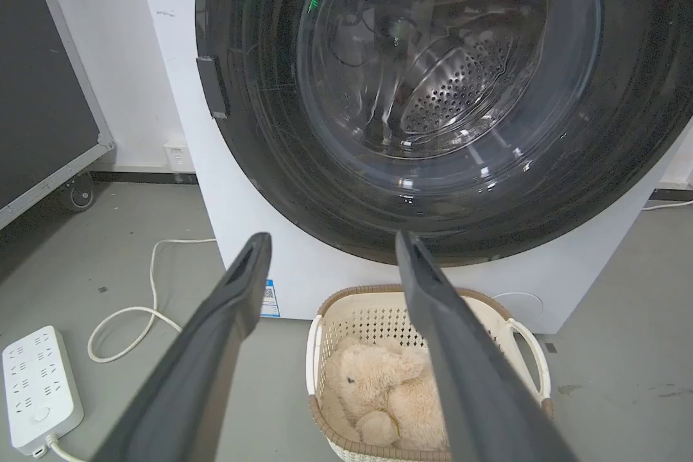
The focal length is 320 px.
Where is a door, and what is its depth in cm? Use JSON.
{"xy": [293, 193], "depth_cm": 38.8}
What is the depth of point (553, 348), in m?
0.583
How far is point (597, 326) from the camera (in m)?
0.616
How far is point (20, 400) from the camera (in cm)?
48.8
